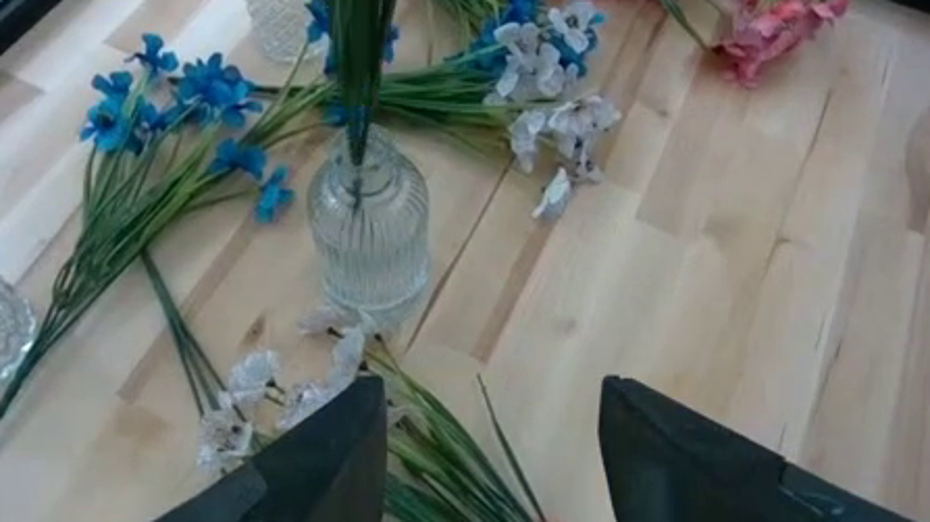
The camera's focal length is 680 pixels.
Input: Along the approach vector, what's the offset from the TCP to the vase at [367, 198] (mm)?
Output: 213 mm
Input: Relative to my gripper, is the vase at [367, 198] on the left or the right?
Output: left
